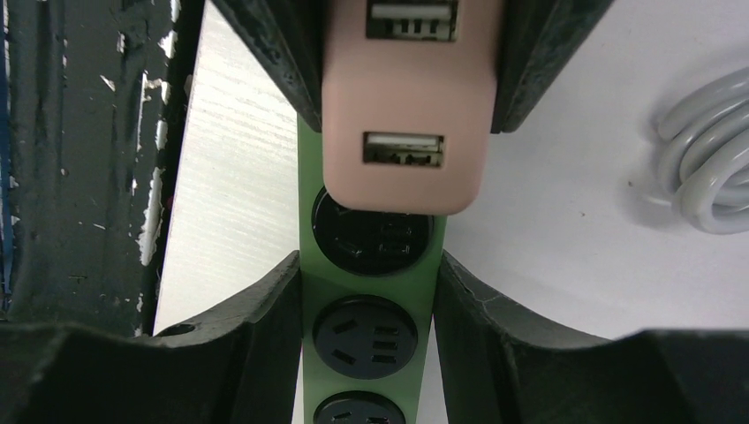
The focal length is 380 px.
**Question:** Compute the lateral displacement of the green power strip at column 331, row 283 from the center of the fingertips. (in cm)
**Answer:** Left by 1.2 cm

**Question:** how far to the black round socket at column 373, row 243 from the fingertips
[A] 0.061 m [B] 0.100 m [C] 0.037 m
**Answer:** [C] 0.037 m

